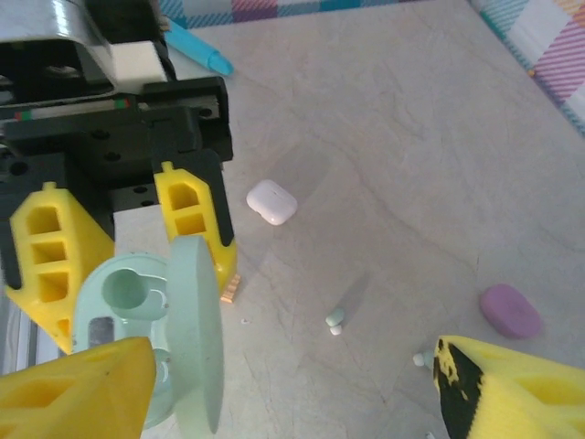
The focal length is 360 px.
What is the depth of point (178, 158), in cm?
13.8
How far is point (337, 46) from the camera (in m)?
0.612
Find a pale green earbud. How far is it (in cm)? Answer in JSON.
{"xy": [335, 319], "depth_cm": 37.8}
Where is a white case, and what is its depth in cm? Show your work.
Pixel: (271, 202)
Opposite edges: (254, 186), (290, 217)
Size in pixels = √((290 - 254)² + (217 - 186)²) = 48 px
Physical size ≈ 5.9 cm
Depth = focal length × physical size / size in pixels = 360 × 5.9 / 48 = 44.2 cm
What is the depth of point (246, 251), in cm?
42.2
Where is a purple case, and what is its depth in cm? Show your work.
Pixel: (510, 311)
Opposite edges: (495, 328), (525, 298)
Size in pixels = √((525 - 495)² + (328 - 298)²) = 42 px
Physical size ≈ 4.6 cm
Depth = focal length × physical size / size in pixels = 360 × 4.6 / 42 = 39.4 cm
